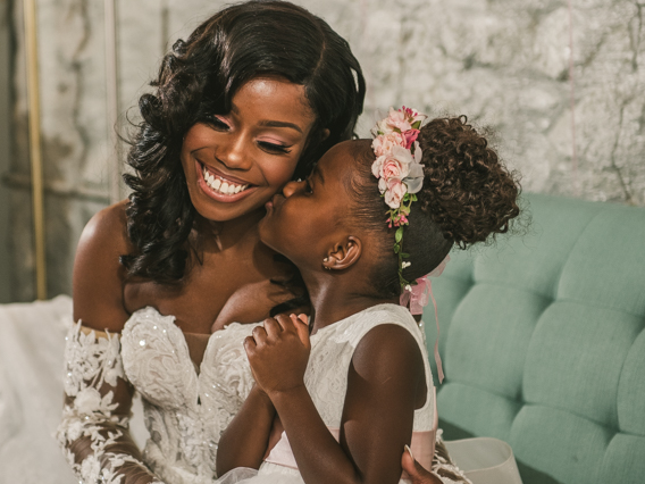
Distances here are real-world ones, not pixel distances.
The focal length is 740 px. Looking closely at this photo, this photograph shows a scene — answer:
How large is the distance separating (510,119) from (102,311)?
1234 millimetres

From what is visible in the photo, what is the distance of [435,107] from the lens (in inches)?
90.8

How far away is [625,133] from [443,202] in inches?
34.2

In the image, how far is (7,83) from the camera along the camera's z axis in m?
4.26

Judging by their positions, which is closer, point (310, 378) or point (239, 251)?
point (310, 378)

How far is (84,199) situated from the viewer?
391 cm

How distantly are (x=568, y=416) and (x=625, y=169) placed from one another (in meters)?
0.62

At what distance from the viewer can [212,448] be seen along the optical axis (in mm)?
1452

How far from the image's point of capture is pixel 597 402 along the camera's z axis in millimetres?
1579

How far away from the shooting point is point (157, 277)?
1483 mm

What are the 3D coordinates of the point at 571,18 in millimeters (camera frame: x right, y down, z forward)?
(632, -567, 1910)

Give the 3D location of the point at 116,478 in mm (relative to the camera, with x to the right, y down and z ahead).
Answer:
(-371, 426, 1337)

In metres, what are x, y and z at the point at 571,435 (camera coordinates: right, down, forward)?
(0.53, 0.41, 1.62)

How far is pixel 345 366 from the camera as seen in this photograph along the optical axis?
1.19 meters

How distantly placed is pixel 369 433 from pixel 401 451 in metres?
0.06

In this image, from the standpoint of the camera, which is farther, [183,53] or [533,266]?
[533,266]

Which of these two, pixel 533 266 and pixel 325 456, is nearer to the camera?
pixel 325 456

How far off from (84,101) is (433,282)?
2.62 metres

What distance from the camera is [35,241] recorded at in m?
4.09

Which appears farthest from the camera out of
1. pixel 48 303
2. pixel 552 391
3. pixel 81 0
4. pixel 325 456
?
pixel 81 0

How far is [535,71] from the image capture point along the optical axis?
201cm

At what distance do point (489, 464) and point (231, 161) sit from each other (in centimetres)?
84

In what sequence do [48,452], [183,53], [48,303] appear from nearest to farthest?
[183,53] → [48,452] → [48,303]
